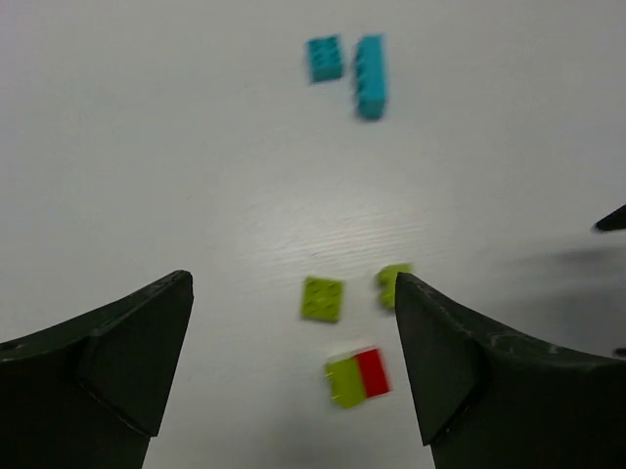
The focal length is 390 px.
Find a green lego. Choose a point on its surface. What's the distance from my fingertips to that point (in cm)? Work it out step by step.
Where the fingertips would meet: pixel (291, 281), depth ≈ 14.9 cm
Green lego: pixel (323, 295), depth ≈ 30.4 cm
Forward = object depth - fingertip depth = 30.4 - 14.9 = 15.5 cm
Right of the fingertips ≈ 1.9 cm
Down from the fingertips ≈ 2.8 cm
Distance = √(forward² + right² + down²) = √(15.5² + 1.9² + 2.8²) = 15.9 cm
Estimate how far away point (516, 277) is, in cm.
31.9
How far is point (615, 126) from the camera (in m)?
0.343
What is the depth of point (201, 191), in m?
0.345
